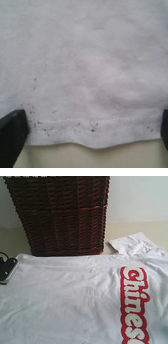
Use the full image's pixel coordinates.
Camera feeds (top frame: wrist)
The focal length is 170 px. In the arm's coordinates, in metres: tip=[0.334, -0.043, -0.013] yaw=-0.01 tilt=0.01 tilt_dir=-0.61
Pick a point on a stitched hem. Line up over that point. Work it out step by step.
Stitched hem: pixel (94, 124)
Where the gripper would land: (95, 119)
Gap right in the picture: about -0.001 m
Gap up in the picture: about -0.004 m
Picture right, in the arm's axes = (cos(yaw), sin(yaw)) = (cos(-0.01), sin(-0.01)) = (1.000, -0.010)
Picture up, in the arm's axes = (-sin(yaw), cos(yaw)) = (0.010, 1.000)
Move = gap right * picture right + gap up * picture up = -0.001 * (1.000, -0.010) + (-0.004) * (0.010, 1.000) = (-0.001, -0.004) m
Target = tip + move = (0.334, -0.043) + (-0.001, -0.004) = (0.333, -0.047) m
Distance to move = sqrt((-0.001)^2 + (-0.004)^2) = 0.004 m
Already lined up (within 0.02 m)? 0.004 < 0.02, so yes
